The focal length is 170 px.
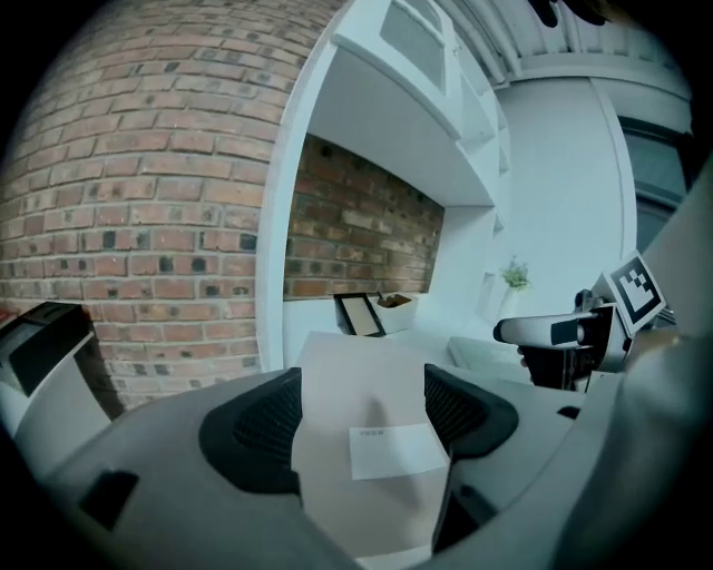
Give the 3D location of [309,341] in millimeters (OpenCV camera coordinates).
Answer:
(-97, 103, 293)

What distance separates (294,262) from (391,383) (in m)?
0.387

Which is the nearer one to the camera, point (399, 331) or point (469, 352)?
point (469, 352)

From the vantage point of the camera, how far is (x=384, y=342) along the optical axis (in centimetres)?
33.4

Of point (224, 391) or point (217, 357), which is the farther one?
point (217, 357)

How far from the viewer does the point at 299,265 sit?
46.2cm

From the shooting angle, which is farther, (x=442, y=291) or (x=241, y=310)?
(x=442, y=291)

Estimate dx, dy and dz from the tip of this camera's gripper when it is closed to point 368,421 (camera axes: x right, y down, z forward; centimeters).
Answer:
(-0.1, 9.6, 4.5)

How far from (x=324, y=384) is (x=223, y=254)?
378mm

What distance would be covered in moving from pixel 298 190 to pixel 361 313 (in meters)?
0.382

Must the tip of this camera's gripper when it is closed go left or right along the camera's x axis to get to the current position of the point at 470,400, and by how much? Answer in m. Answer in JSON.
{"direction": "right", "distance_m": 0.033}

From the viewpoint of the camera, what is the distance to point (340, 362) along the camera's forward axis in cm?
25.0

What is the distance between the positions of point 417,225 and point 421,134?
0.466 metres

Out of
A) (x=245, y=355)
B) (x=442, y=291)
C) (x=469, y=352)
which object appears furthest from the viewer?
(x=442, y=291)

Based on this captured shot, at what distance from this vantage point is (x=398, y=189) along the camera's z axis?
1.969 feet

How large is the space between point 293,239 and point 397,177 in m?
0.458

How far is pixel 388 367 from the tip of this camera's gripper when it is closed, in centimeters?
16.8

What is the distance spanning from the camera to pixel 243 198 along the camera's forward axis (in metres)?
0.329

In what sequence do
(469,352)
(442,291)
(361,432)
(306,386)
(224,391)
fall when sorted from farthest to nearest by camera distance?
(442,291)
(469,352)
(306,386)
(361,432)
(224,391)

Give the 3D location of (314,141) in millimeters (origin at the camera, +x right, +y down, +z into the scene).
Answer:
(-133, -403, 379)

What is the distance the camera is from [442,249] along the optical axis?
709 millimetres

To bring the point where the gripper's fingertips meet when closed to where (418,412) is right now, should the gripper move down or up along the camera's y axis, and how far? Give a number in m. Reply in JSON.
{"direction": "down", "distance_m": 0.102}

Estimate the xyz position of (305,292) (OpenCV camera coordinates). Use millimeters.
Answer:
(-171, 21, 495)

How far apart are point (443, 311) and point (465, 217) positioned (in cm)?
41.7

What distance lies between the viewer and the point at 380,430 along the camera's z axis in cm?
14.5

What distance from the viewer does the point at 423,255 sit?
80.5 centimetres

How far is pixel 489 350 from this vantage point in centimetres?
38.1
